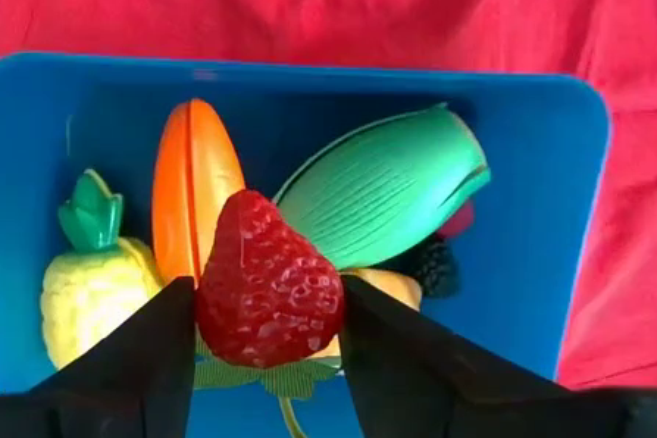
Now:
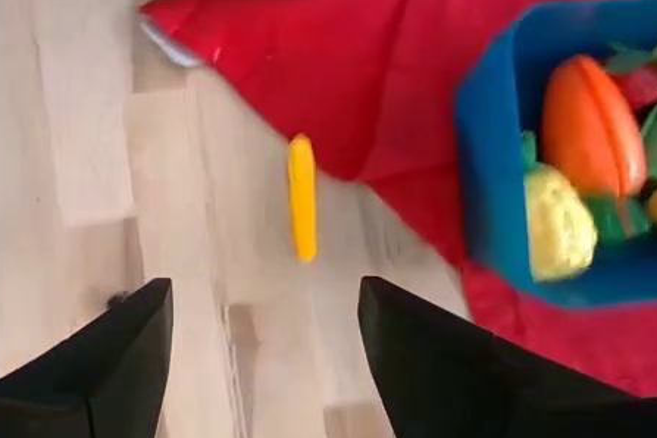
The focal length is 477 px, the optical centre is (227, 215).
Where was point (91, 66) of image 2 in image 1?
out of view
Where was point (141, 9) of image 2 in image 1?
out of view
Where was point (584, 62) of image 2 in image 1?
[191, 115]
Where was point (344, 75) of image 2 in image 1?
out of view
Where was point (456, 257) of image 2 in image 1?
hidden
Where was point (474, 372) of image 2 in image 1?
on the gripper
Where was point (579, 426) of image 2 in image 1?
on the gripper
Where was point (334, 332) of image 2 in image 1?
out of view
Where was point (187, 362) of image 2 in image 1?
out of view
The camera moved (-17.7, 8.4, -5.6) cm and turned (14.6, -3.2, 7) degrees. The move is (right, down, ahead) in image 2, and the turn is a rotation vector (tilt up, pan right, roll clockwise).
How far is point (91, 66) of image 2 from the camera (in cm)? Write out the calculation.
In image 1: out of view, so can't triangulate
Depth by eye ≈ 26.8 cm
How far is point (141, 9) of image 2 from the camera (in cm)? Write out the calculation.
In image 1: out of view, so can't triangulate
Depth by eye ≈ 25.5 cm
